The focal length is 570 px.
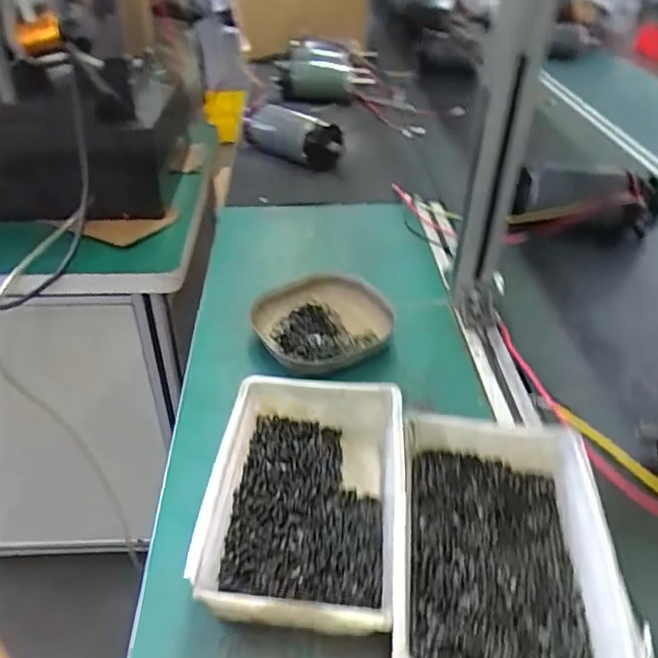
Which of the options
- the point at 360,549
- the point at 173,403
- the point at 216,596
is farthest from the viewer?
the point at 173,403

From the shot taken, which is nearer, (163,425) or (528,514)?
(528,514)

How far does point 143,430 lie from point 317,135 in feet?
1.774

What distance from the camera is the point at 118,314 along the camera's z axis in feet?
2.496

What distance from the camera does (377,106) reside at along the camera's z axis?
1.286 meters

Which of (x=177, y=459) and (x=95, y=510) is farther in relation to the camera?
(x=95, y=510)

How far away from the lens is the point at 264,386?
50.3 centimetres

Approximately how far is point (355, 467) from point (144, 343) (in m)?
0.415

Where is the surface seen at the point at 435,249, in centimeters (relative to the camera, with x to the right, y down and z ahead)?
(14.7, -10.9, 78.5)

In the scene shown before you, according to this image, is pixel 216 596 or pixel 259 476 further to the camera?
pixel 259 476

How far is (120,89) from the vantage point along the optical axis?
71.6 cm

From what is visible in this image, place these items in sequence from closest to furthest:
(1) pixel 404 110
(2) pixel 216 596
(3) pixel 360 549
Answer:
(2) pixel 216 596
(3) pixel 360 549
(1) pixel 404 110

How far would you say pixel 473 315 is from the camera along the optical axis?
64.7 centimetres

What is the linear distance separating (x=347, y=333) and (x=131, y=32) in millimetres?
527

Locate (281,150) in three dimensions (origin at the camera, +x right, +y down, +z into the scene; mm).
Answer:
(-82, -309, 989)

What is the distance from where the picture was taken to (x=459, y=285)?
65.1cm

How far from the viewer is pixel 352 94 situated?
126.1cm

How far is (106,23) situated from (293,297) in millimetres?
431

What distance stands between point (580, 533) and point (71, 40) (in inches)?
25.89

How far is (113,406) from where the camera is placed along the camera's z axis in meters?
0.812

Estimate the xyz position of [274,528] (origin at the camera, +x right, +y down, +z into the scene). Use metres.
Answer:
(-0.041, 0.148, 0.424)

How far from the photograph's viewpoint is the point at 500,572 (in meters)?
0.404
